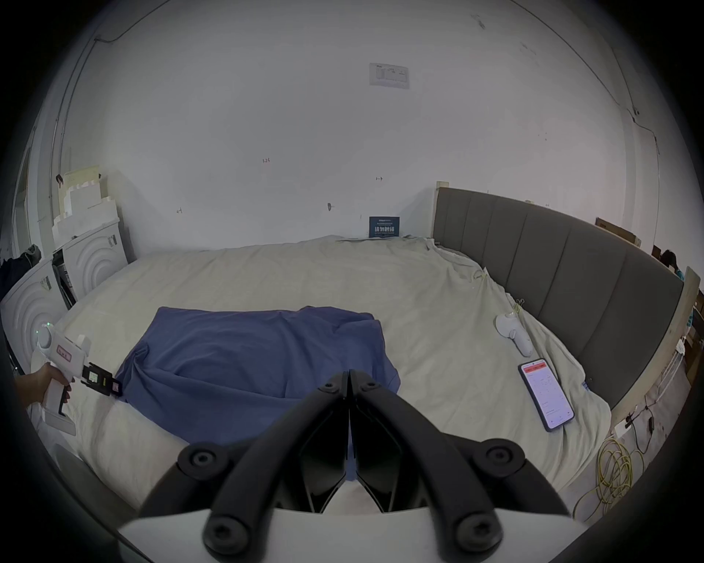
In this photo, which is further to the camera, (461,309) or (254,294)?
(254,294)

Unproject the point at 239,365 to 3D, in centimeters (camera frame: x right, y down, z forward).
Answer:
(-22.0, 16.3, 34.9)

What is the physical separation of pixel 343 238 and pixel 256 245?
47.8 centimetres

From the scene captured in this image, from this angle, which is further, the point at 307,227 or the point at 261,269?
the point at 307,227

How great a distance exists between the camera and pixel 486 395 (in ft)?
0.936

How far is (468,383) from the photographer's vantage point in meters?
0.313

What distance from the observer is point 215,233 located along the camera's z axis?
107.3 centimetres

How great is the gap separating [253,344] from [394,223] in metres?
1.003

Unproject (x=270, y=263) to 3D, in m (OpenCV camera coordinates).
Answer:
(-0.330, -0.076, 0.794)

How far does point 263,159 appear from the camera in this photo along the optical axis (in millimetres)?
928

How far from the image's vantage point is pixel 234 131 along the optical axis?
2.699 feet

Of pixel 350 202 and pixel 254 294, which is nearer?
pixel 254 294

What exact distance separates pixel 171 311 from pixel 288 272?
16.43 inches

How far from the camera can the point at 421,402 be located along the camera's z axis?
29.6cm

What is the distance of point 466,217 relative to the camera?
744 mm

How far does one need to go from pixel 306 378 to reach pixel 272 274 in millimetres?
463

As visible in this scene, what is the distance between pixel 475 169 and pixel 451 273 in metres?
0.868

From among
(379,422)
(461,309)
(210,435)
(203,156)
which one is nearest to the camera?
(379,422)

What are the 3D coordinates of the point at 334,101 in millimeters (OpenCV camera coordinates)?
(-93, -941, 817)

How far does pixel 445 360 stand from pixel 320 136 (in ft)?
3.659

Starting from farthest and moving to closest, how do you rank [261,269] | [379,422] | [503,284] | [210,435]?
[261,269], [503,284], [210,435], [379,422]

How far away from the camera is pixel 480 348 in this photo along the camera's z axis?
0.380 m

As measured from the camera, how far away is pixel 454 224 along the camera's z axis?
2.739 feet
